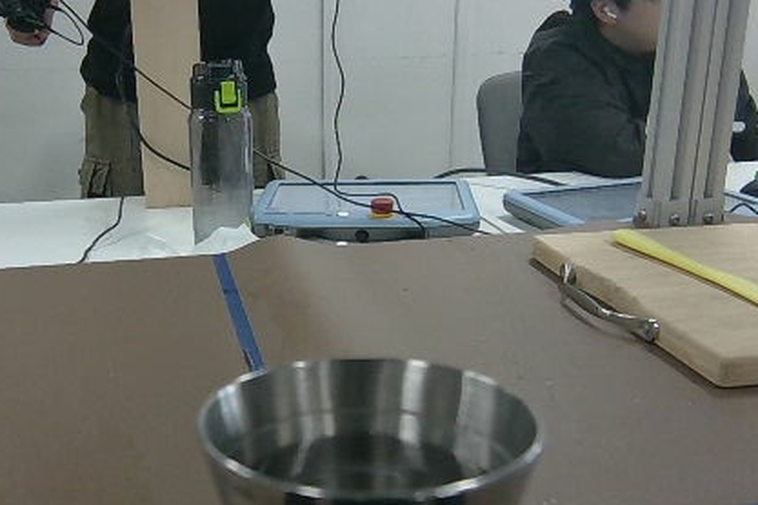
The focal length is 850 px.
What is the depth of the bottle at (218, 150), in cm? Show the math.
Physical span ≈ 6.5 cm
Opposite edges: (192, 152), (252, 149)
Apparent span = √((252 − 192)² + (152 − 149)²) = 60 px
Depth = focal length × physical span / apparent span = 850 × 6.5 / 60 = 92.1 cm
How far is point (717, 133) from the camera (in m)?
0.70
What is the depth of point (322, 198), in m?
1.19
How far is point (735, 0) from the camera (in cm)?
66.5
